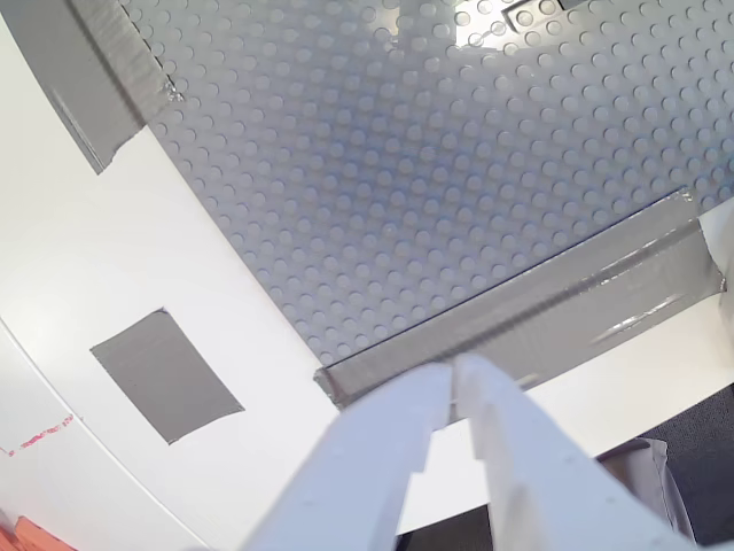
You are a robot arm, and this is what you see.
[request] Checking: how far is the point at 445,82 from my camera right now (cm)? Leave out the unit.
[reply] 19.1
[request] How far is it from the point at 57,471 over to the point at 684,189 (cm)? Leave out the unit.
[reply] 34.4
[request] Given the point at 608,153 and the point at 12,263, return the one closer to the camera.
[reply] point at 608,153
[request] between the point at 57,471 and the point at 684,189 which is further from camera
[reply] point at 57,471
